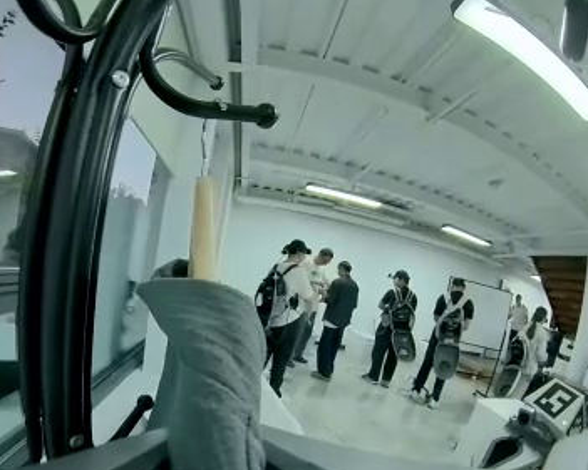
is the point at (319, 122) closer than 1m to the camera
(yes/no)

no

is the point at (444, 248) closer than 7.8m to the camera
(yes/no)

yes

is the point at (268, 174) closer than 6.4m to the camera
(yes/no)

yes

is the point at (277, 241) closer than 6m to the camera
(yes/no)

yes

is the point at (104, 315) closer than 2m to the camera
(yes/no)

yes

